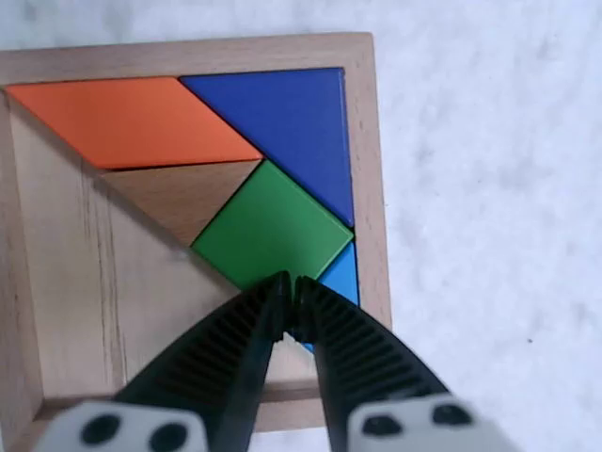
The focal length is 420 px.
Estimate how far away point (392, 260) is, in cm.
14.4
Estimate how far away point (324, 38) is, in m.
0.13
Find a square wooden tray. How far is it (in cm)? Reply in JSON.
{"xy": [99, 291], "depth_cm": 13.8}
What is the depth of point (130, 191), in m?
0.13
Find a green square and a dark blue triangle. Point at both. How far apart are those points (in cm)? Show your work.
Green square: pixel (273, 228), depth ≈ 13.3 cm
Dark blue triangle: pixel (289, 112), depth ≈ 13.2 cm
Difference in the image plane ≈ 3.6 cm
Depth difference = 13.3 − 13.2 = 0.1 cm
Straight-line distance = √(difference in the image plane² + depth difference²) = √(3.6² + 0.1²) = 3.6 cm
